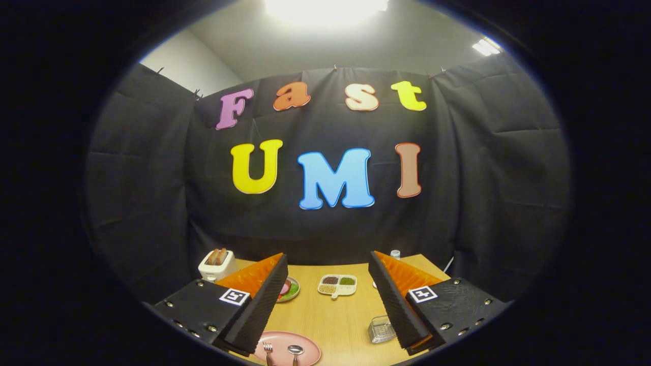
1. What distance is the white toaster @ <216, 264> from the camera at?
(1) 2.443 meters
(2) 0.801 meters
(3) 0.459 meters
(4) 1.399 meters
3
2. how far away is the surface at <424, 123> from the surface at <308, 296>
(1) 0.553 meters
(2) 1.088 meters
2
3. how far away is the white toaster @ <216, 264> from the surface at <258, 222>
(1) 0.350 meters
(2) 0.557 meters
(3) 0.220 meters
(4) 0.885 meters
1
